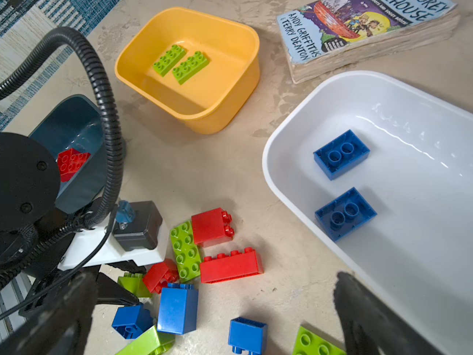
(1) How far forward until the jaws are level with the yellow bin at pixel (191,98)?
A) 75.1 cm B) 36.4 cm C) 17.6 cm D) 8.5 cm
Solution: B)
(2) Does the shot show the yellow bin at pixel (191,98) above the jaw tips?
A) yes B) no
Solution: A)
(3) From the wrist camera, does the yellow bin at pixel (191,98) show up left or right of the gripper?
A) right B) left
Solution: B)
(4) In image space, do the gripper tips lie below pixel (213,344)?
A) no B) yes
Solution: A)
